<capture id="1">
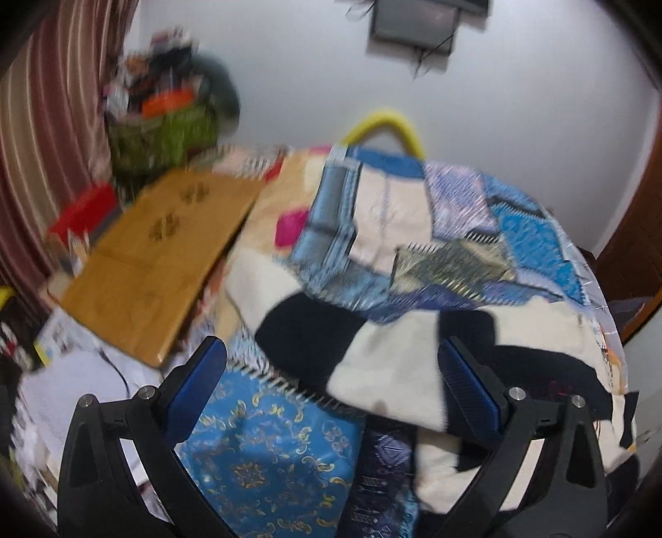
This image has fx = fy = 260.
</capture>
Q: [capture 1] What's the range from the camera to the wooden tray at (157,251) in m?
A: Roughly 0.407 metres.
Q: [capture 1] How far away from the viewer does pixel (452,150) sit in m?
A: Pixel (452,150) sits about 1.222 metres away.
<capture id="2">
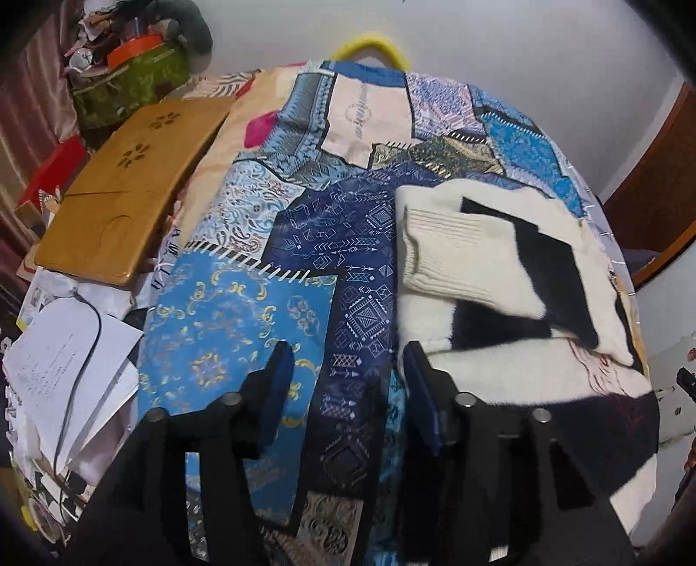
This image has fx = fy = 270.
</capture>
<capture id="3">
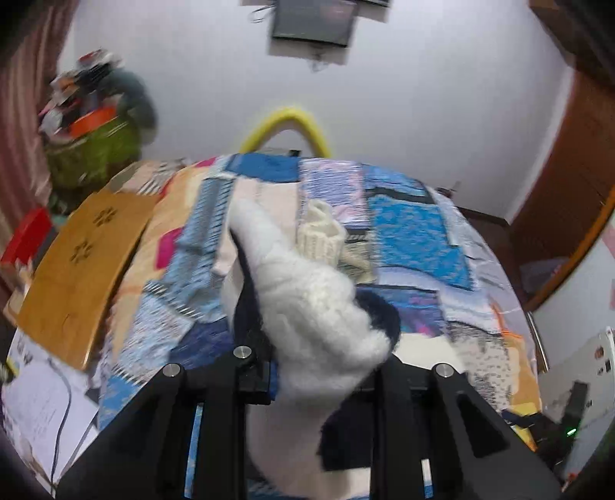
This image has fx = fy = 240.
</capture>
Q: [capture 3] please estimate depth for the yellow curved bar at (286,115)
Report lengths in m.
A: The depth is 1.165 metres.
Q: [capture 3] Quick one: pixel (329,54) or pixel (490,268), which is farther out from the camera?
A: The more distant is pixel (329,54).
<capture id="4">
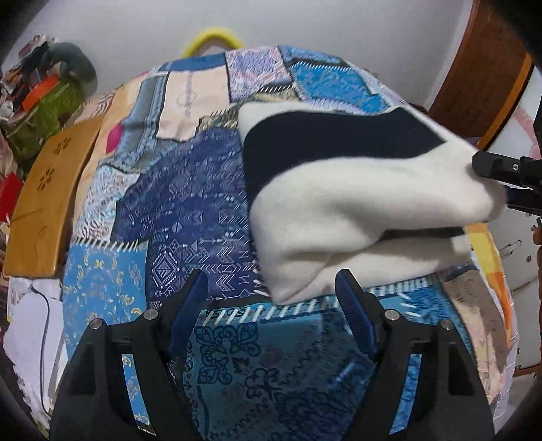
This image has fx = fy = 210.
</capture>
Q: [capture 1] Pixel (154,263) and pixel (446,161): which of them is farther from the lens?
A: Looks like pixel (446,161).
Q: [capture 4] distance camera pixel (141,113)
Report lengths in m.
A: I'd estimate 0.361 metres.
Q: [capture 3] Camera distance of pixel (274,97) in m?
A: It's roughly 1.103 metres from the lens.
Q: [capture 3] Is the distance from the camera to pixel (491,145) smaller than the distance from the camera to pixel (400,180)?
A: No
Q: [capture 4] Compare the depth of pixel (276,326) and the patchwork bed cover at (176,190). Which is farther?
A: The patchwork bed cover at (176,190), I'd say.
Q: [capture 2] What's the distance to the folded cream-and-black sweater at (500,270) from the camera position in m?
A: Around 0.195 metres.
